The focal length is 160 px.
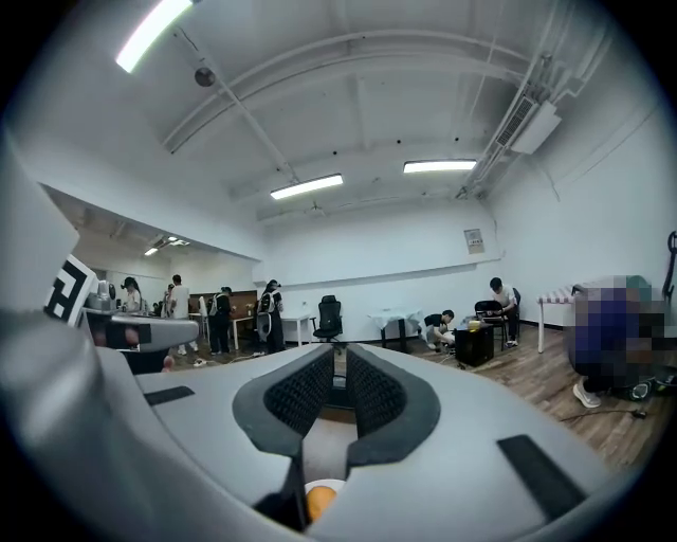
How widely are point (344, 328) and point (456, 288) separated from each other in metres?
2.704

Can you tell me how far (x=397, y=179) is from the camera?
314.7 centimetres

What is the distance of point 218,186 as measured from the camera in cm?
269.2

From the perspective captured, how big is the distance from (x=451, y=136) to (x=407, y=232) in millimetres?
2142

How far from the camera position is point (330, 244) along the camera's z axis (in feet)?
12.814

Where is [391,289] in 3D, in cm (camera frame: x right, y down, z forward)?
(117.2, 53.5, 346.3)

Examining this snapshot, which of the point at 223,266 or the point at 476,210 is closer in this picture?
the point at 476,210

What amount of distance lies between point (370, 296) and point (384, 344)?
1.101 metres

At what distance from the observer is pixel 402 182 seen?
10.616ft

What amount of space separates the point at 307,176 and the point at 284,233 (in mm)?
1797

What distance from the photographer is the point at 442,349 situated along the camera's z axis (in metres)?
2.279

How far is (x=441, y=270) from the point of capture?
3.251 m

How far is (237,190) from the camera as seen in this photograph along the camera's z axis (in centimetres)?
307.1

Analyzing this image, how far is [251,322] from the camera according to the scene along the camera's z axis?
390.0cm

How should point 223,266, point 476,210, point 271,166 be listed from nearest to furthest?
point 271,166 < point 476,210 < point 223,266

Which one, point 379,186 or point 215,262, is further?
point 215,262

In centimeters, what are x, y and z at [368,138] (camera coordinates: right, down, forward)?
(46.6, -202.2, 214.5)

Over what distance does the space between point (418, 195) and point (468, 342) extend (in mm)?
3054

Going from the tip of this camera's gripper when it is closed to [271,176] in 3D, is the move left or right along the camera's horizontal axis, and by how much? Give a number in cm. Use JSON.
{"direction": "left", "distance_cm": 135.9}

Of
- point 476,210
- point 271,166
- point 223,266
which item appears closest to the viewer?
point 271,166

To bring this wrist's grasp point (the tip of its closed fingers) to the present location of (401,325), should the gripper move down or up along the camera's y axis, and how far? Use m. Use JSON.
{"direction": "down", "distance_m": 1.029}

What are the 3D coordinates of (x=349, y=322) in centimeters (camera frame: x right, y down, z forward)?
(23.7, 130.2, 355.9)

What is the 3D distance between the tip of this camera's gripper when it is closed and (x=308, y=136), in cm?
296.2

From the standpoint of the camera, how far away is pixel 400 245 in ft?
11.520

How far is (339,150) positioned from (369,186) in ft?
3.836

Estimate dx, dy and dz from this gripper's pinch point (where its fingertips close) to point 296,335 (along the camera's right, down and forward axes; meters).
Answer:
(-1.058, 1.689, 3.667)

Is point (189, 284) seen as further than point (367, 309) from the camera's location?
Yes
